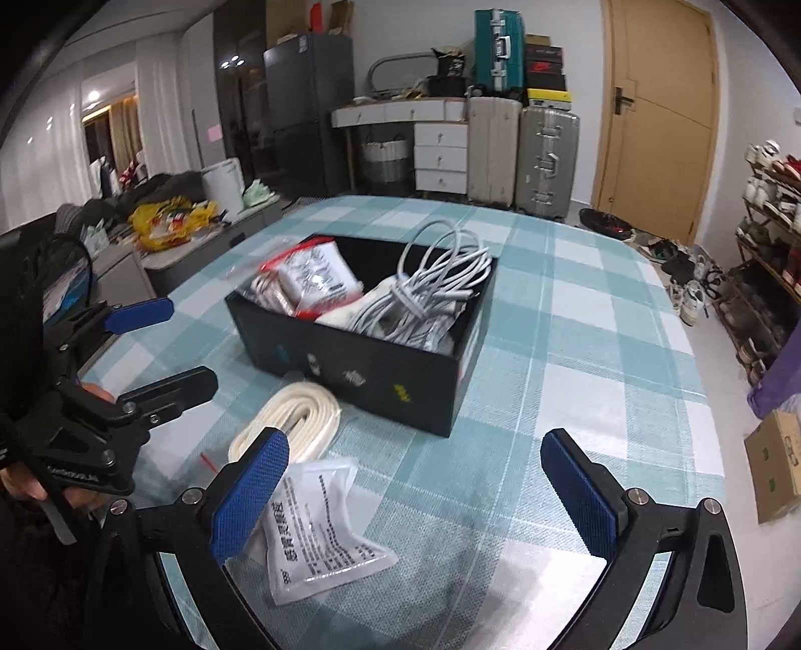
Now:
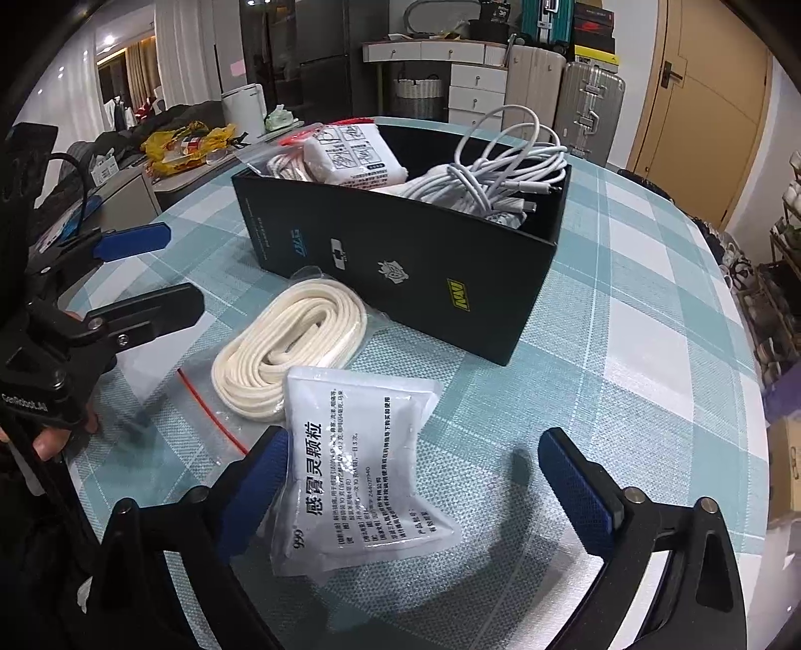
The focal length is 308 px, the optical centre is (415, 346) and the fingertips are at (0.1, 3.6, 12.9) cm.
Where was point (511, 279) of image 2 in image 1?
[434, 382]
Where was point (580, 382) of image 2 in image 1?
[512, 443]
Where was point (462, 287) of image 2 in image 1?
[404, 388]
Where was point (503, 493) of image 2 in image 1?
[449, 532]
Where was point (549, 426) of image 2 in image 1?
[485, 480]
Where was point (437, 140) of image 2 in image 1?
[385, 250]
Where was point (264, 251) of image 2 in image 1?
[256, 356]
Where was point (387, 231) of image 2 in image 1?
[346, 352]
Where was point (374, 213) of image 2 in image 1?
[335, 340]
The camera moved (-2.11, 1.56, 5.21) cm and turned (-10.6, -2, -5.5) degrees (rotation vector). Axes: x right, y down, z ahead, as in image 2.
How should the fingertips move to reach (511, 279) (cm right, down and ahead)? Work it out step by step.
Match in image 1: (434, 382)
Lens distortion: small
Corrected for the turn = (434, 382) rotated by (10.6, 2, 5.5) degrees = (444, 327)
Parallax in x = 444 - 511 = -67 px
Pixels from centre = 444 - 415 = 29 px
Depth = (focal length * move right - pixels from centre * move ahead) / parallax = (308 * (-2.11) - 29 * 5.21) / (-67) = (-649.88 - 151.09) / (-67) = -800.97 / (-67) = 12.0 cm
Right of the camera ~ 3.9 cm
Down from the camera ~ -2.7 cm
From the fingertips = (right, down, depth) - fingertips = (3.9, -2.7, 12.0) - (0.1, 3.6, 12.9) = (3.8, -6.3, -0.9) cm
Between the fingers? no
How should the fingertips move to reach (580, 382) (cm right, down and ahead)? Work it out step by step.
Match in image 1: (512, 443)
Lens distortion: too large to triangulate
Estimated depth ~ 14.7 cm
Right of the camera ~ 8.8 cm
Down from the camera ~ 1.9 cm
From the fingertips = (right, down, depth) - fingertips = (8.8, 1.9, 14.7) - (0.1, 3.6, 12.9) = (8.7, -1.7, 1.8) cm
Between the fingers? no
